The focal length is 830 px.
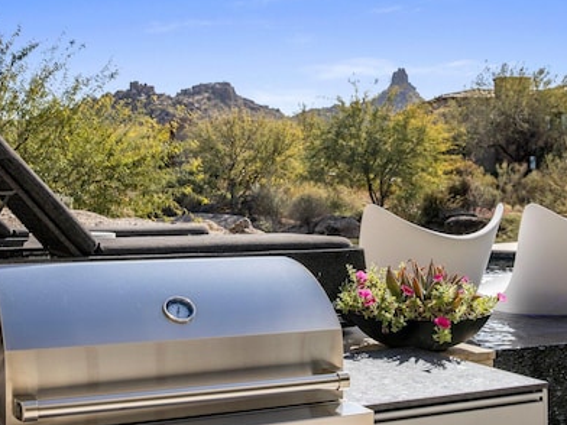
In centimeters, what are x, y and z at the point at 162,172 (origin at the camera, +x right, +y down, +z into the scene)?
(-198, -65, 1357)

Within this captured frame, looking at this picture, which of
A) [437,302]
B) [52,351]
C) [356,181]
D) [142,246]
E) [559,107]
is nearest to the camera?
[52,351]

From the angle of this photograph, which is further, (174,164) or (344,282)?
(174,164)

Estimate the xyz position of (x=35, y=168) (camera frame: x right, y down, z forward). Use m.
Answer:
(-3.71, -0.66, 12.33)

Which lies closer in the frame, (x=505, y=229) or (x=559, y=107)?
(x=505, y=229)

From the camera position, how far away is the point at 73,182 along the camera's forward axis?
12722 mm

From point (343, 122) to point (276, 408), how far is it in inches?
809

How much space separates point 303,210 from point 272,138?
3309 millimetres

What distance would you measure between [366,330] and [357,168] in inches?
739

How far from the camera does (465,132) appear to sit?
24221 mm

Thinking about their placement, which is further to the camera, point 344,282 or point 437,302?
point 344,282

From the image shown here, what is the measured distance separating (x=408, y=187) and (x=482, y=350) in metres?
18.3

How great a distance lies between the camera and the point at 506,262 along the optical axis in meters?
9.51

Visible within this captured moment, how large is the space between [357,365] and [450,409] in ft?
1.55

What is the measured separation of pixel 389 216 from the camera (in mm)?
4940

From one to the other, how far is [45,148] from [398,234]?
8.75 meters

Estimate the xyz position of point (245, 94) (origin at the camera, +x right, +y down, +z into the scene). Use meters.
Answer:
(-2.36, -7.25, 51.08)

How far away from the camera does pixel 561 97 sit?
26211 millimetres

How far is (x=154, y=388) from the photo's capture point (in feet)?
5.96

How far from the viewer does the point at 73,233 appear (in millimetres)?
3205

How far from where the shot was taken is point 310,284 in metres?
2.09

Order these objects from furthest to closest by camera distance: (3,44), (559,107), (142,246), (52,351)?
(559,107) > (3,44) > (142,246) > (52,351)

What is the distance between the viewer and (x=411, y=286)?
3.04 meters
